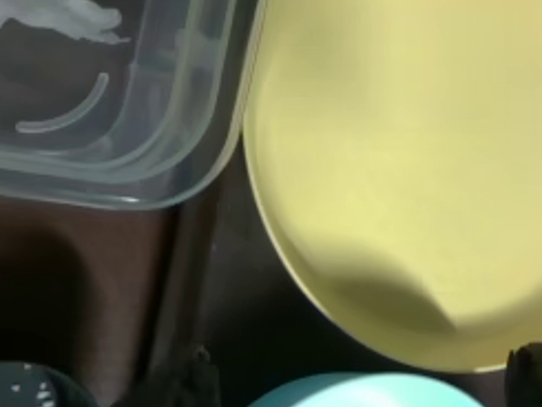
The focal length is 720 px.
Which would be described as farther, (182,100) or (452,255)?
(452,255)

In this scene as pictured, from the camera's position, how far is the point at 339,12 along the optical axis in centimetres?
25.6

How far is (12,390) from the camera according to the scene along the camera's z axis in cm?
23.2

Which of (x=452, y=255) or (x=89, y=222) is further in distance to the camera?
(x=452, y=255)

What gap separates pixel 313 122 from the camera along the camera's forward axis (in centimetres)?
25.4

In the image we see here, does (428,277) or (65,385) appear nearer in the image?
(65,385)

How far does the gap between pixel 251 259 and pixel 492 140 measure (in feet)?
0.354

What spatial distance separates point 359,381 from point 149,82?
0.115 metres

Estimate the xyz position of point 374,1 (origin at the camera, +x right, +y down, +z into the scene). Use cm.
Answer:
(3.9, -7.6, 26.1)

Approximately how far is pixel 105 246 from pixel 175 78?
58mm

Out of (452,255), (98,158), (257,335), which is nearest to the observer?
(98,158)

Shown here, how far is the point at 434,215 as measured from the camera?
27.2 cm

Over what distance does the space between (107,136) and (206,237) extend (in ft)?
0.153

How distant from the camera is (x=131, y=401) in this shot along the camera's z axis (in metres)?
0.083

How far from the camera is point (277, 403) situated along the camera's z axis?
0.763 ft

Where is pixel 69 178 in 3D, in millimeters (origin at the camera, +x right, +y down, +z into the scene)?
(-62, -9, 232)

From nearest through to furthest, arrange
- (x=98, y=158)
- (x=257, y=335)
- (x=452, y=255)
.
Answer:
(x=98, y=158), (x=257, y=335), (x=452, y=255)

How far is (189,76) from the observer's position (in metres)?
0.237

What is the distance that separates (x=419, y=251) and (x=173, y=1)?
0.127m

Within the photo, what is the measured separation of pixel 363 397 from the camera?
253mm

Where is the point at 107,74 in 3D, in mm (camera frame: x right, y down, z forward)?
(-51, -41, 231)

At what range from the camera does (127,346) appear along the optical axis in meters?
0.242

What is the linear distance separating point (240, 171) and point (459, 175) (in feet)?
0.288
